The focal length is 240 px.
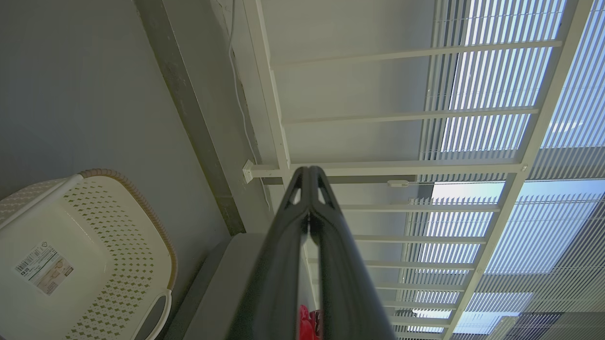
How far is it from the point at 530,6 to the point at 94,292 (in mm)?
1305

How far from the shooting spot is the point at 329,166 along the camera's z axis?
897mm

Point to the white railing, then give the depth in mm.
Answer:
(378, 166), 852 mm

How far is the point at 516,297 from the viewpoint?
1.385 metres

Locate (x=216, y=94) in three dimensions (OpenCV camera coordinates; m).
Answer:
(-0.276, -0.241, 0.740)

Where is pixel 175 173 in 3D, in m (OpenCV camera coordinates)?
(-0.359, 0.008, 0.660)

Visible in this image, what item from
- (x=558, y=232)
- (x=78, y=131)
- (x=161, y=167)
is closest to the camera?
(x=78, y=131)

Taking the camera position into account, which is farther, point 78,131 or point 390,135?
point 390,135

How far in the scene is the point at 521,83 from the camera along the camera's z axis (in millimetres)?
735

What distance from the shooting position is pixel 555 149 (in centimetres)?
92.9

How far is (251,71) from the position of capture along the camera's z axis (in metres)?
0.936

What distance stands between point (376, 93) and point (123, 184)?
2.901ft

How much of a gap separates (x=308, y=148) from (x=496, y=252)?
111.5 centimetres

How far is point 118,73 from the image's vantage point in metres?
0.485

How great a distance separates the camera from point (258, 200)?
1.078 metres

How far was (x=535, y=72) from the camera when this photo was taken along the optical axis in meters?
0.709

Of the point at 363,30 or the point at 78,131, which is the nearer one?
the point at 78,131

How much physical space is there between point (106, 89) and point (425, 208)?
3.582 feet
